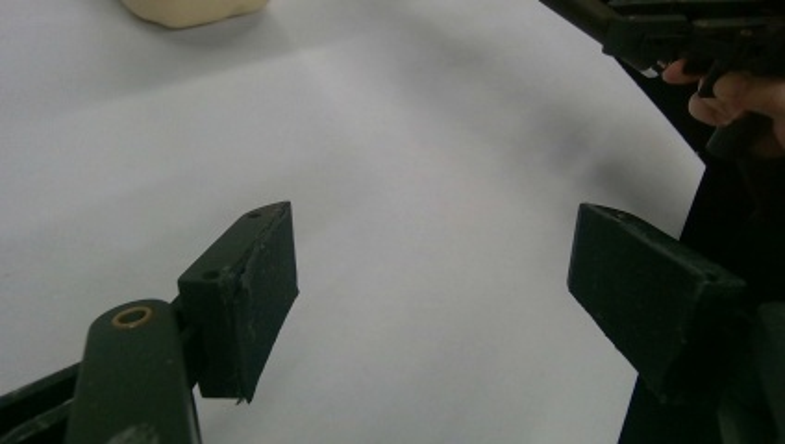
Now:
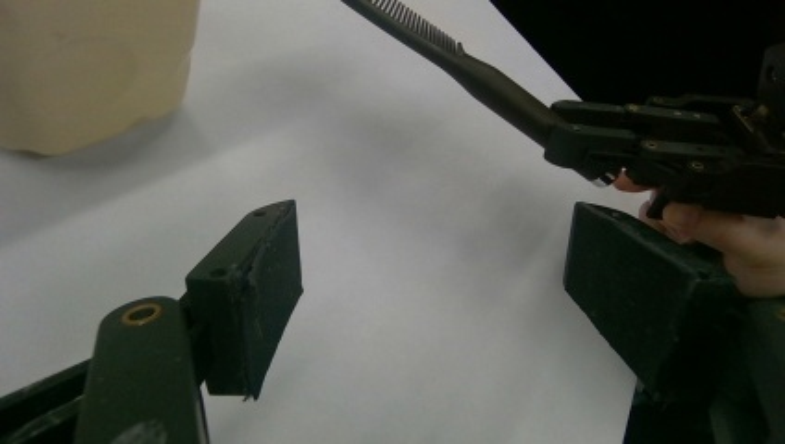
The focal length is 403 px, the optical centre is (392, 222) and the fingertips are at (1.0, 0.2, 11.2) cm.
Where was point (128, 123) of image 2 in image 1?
[229, 10]
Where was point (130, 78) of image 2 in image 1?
out of view
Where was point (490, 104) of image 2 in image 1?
[552, 4]
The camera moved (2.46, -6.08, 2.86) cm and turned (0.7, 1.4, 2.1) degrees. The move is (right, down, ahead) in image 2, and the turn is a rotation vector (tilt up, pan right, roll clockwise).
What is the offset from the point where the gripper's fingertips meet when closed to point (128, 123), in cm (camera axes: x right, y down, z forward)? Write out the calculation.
Same point in image 1: (229, 10)
Lens distortion: small
Corrected for the turn = (229, 10) rotated by (-0.7, -1.4, -2.1) degrees = (211, 20)
Shift in y = 20 - 123 = -103 px
Pixels from centre = 20 - 222 = -202 px
Depth = (focal length * move down - pixels from centre * move ahead) / shift = (403 * (-6.08) - (-202) * 2.86) / (-103) = (-2450.24 - (-577.72)) / (-103) = -1872.52 / (-103) = 18.2 cm
Right of the camera ~ -12.1 cm
Down from the camera ~ -4.5 cm
Offset = (right, down, depth) - fingertips = (-12.1, -4.5, 18.2) - (1.0, 0.2, 11.2) = (-13.1, -4.7, 7.0) cm
Would the fingertips close on that exact spot? no
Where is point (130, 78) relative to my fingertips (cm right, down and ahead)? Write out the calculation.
Same point in image 1: out of view, so can't triangulate
Depth by eye ~ 15.7 cm
Right of the camera = (x - centre x) * depth / focal length = (130 - 392) * 15.7 / 403 = -10.2 cm
Down from the camera = (y - centre y) * depth / focal length = (78 - 222) * 15.7 / 403 = -5.6 cm
Offset = (right, down, depth) - fingertips = (-10.2, -5.6, 15.7) - (1.0, 0.2, 11.2) = (-11.2, -5.8, 4.5) cm
Would the fingertips close on that exact spot? no
